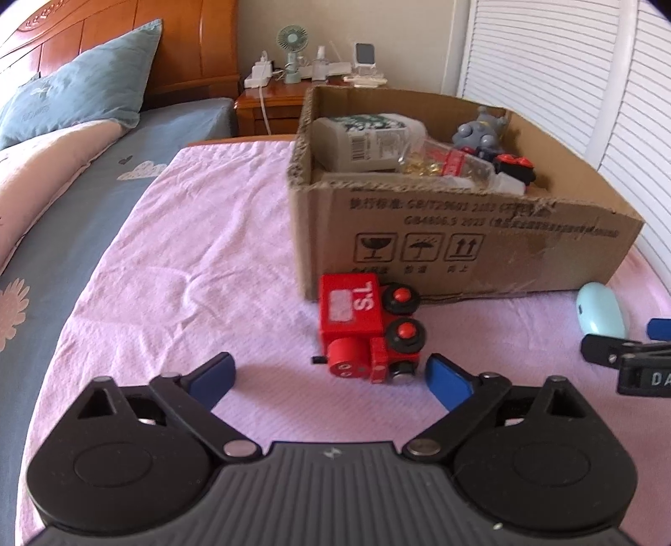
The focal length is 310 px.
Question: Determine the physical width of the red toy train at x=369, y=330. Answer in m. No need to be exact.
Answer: 0.05

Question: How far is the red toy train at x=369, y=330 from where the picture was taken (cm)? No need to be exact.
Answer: 14

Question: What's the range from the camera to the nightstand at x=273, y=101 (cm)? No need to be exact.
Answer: 73

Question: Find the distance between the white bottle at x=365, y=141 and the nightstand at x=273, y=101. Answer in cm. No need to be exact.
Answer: 65

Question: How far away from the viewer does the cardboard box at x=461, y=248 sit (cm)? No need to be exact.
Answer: 15

